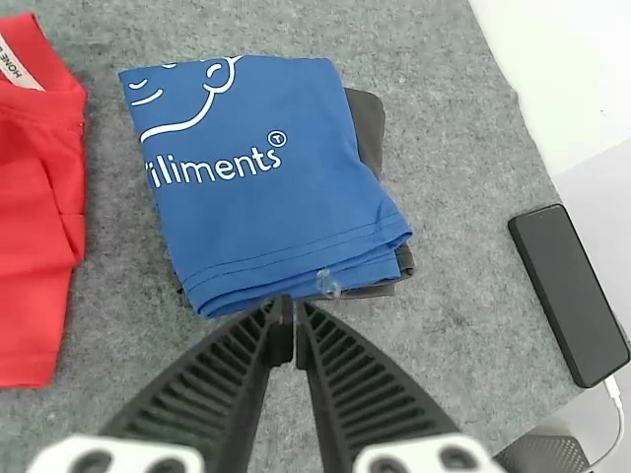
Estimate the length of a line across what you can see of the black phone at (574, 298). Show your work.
True span ≈ 16.5 cm
Edges: (536, 210), (608, 377)
Span in the image = √((608 - 536)² + (377 - 210)²) = 182 px
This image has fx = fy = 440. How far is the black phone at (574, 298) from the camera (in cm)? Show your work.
Distance = focal length × true span / span in the image = 440 × 16.5 / 182 = 39.9 cm
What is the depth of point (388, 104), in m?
0.40
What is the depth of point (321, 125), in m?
0.31
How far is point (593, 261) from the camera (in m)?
0.51
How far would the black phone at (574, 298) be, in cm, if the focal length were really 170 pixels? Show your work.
Distance = focal length × true span / span in the image = 170 × 16.5 / 182 = 15.4 cm
